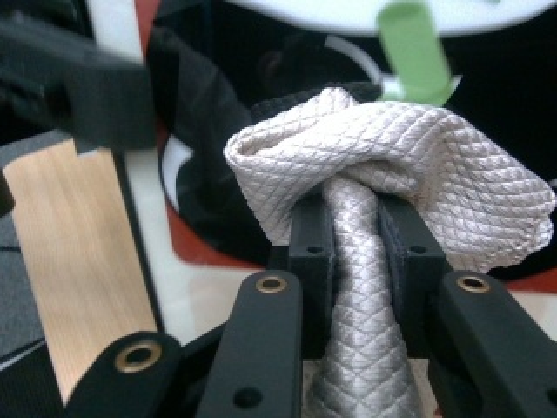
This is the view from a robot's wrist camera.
[request] Judging from the image, how far is point (530, 108) from point (531, 199), in inches? A rough figure will do.
[reply] 1 in
[request] Of point (107, 183) and the bunched pale cloth located at (397, 166), which sits deeper in the scene?
[A] the bunched pale cloth located at (397, 166) [B] point (107, 183)
[reply] B
[request] Determine the distance from point (439, 359) to point (486, 54).
[A] 6 in [B] 3 in [C] 13 in [D] 1 in
[reply] B
[request] Could you estimate how far point (530, 108) is from the camera?
[A] 6 in [B] 4 in
[reply] B
[request] How far away from the viewer does point (427, 140) sit?
[A] 1 in [B] 3 in [C] 2 in
[reply] B
[request] Point (439, 359): more than 2 in from the lens or not?
[A] No [B] Yes
[reply] B
